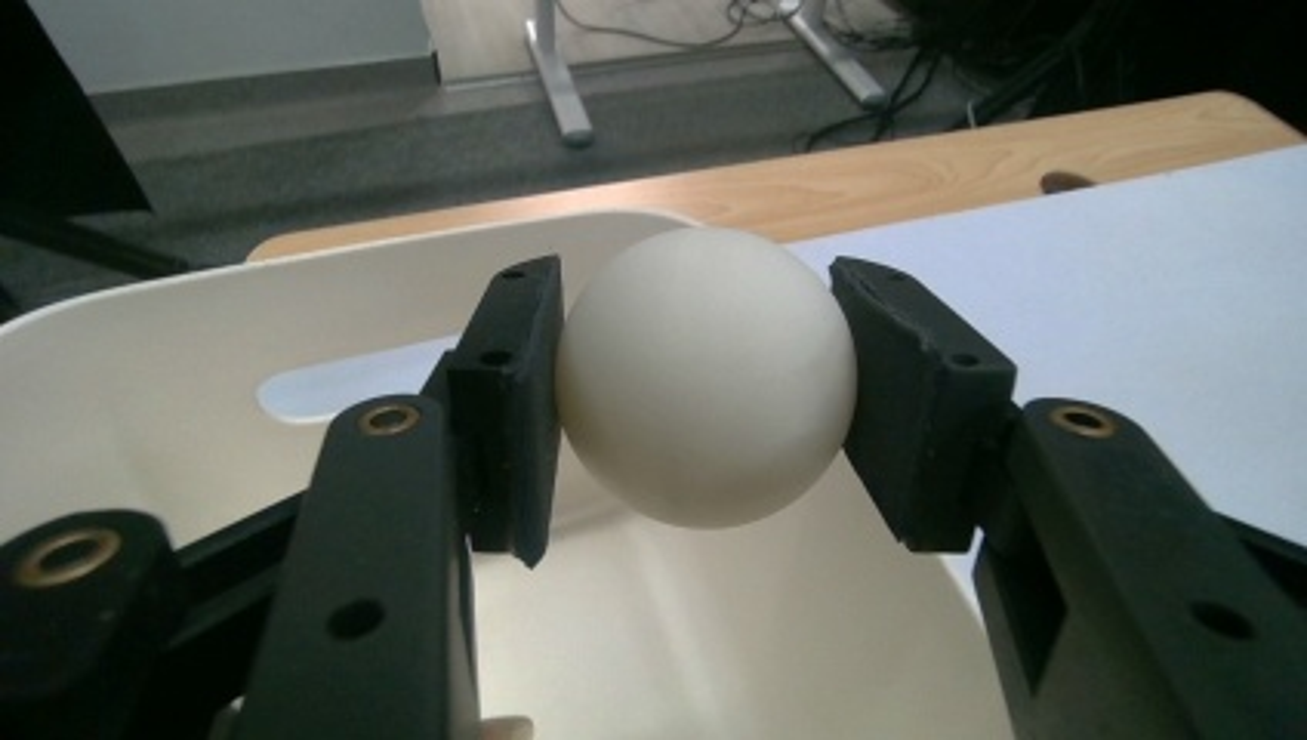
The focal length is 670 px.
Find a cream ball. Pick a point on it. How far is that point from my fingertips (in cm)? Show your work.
Where the fingertips would meet: pixel (682, 341), depth ≈ 10.8 cm
Cream ball: pixel (704, 377), depth ≈ 9.0 cm
Ahead = object depth - fingertip depth = 9.0 - 10.8 = -1.8 cm
Right of the fingertips ≈ 0.2 cm
Down from the fingertips ≈ 0.6 cm
Total distance = √(ahead² + right² + down²) = √((-1.8)² + 0.2² + 0.6²) = 1.9 cm
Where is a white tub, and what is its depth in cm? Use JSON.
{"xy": [140, 383], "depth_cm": 16.8}
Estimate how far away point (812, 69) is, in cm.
191.8
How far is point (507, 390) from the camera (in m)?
0.080
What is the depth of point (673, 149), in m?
1.615
